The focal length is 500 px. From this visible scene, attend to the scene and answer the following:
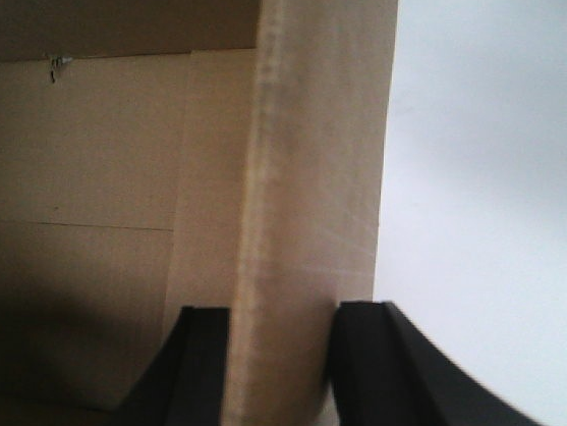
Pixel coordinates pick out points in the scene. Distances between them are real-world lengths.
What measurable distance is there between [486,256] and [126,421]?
0.38 meters

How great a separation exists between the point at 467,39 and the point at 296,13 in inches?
16.78

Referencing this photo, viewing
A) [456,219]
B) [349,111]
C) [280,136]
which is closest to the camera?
[280,136]

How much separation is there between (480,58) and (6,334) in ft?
1.43

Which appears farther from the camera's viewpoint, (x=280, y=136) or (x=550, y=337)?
(x=550, y=337)

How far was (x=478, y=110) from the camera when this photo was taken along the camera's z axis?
43.5 cm

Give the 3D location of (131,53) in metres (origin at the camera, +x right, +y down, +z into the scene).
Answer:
(-0.110, -0.116, 0.369)

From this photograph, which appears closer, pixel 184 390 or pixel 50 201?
pixel 184 390

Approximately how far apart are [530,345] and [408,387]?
356 millimetres

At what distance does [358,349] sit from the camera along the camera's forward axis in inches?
3.57

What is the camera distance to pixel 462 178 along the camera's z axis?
0.43m

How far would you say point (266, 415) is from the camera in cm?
7.2

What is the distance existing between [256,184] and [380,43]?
0.17 m

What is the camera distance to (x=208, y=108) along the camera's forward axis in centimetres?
35.3

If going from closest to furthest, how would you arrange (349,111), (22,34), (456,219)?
(349,111) < (22,34) < (456,219)

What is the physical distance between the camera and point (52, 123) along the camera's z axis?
0.38 m

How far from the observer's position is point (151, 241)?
353mm

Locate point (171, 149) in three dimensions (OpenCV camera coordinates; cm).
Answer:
(-7.8, -4.5, 35.6)

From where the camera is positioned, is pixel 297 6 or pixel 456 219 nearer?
pixel 297 6

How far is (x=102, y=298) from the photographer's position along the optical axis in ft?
1.18

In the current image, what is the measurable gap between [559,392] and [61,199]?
38.9 cm

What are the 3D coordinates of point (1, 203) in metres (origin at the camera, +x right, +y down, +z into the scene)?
(-0.212, -0.007, 0.388)

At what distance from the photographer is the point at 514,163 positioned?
0.42m
